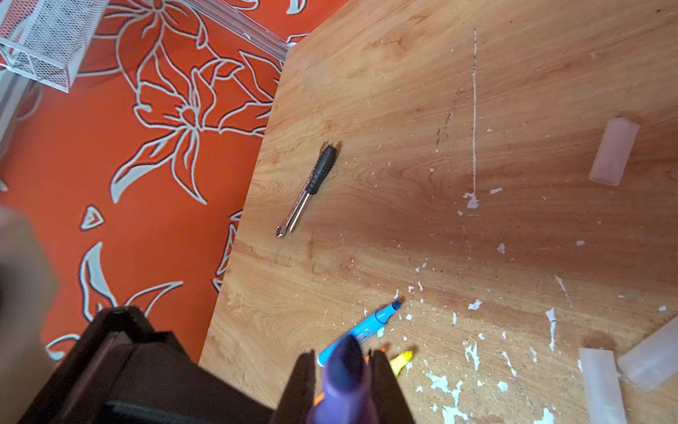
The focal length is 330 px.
**How far back from the lens is the spot at 224,42?**
751 mm

**How far back from the lens is the spot at 66,294?**
608 mm

**How far back from the lens is the spot at 560,341?**
206 mm

**How far back from the lens is the spot at 516,404?**
218 mm

**How far back from the lens is the spot at 51,221?**
590 mm

